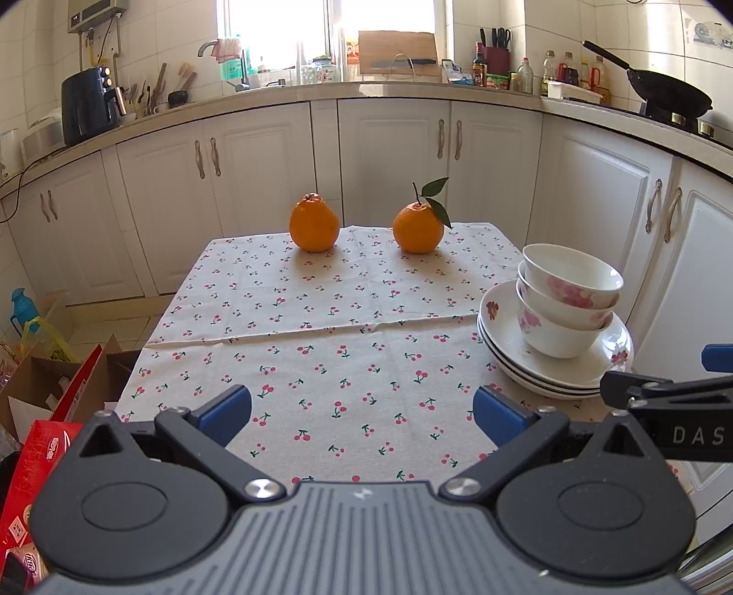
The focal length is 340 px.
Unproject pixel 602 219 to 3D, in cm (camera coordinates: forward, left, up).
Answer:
(81.6, -71.9, 26.7)

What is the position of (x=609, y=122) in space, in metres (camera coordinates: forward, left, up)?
(0.637, -0.665, 0.499)

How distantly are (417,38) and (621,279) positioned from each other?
59.98 inches

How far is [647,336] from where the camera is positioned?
2.230ft

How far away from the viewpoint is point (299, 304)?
43.7 centimetres

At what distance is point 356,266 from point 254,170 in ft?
2.574

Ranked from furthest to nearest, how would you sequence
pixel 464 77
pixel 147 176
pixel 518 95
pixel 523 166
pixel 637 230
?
pixel 464 77
pixel 523 166
pixel 147 176
pixel 518 95
pixel 637 230

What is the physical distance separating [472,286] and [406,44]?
1.367 metres

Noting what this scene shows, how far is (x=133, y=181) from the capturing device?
3.321 ft

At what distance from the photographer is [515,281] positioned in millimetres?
386

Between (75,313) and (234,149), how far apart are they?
120.7cm

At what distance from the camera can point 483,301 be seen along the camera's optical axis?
13.85 inches

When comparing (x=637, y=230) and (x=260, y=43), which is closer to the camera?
(x=637, y=230)

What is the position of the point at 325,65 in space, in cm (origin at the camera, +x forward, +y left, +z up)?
(119.1, 16.3, 103.9)

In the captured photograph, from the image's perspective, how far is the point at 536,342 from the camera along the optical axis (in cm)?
30.5

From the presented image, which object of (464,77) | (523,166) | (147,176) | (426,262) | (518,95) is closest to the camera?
(426,262)

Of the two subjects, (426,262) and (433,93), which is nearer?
(426,262)

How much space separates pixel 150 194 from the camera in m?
1.059

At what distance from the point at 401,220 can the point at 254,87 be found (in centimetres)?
125.8

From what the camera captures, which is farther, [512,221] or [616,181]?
[512,221]

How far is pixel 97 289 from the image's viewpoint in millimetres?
1254

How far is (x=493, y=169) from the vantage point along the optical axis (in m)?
1.131

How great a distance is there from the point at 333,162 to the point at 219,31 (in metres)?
0.969
